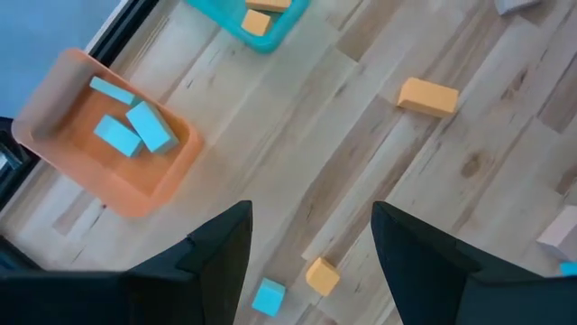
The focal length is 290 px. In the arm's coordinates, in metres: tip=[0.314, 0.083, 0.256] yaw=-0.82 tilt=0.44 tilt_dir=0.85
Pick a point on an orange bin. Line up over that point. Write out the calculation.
Orange bin: at (132, 187)
Where the gripper would land: (309, 199)
Error right in the image ≈ -0.236 m
Error up in the image ≈ 0.017 m
Image right, in the arm's axes = (cos(yaw), sin(yaw)) = (cos(-0.82), sin(-0.82)) = (0.682, -0.731)
Image up, in the arm's axes = (-sin(yaw), cos(yaw)) = (0.731, 0.682)
Move = error right × image right + error up × image up = -0.236 × (0.682, -0.731) + 0.017 × (0.731, 0.682) = (-0.149, 0.184) m
Target = tip + move = (0.314, 0.083) + (-0.149, 0.184) = (0.165, 0.267) m
Length of the move = √((-0.149)² + 0.184²) = 0.237 m
Lined up already (within 0.02 m)? 0.237 ≥ 0.02, so no
